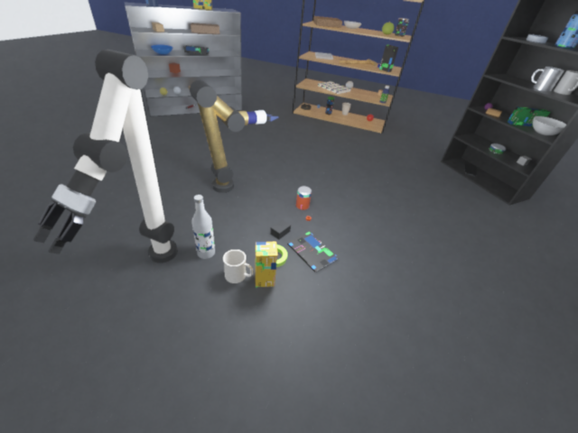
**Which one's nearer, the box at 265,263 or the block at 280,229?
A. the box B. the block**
A. the box

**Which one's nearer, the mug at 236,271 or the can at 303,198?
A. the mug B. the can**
A. the mug

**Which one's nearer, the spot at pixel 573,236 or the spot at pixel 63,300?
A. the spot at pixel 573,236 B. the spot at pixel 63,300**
B. the spot at pixel 63,300

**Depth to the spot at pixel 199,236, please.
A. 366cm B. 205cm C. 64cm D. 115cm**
D. 115cm

